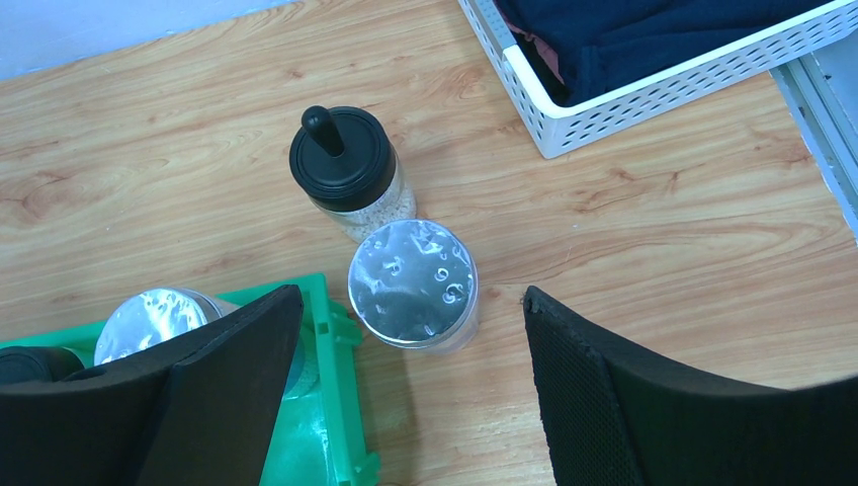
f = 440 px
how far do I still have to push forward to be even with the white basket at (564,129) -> 6.8 inches.
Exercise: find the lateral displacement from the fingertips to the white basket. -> Right: 4.0 inches.
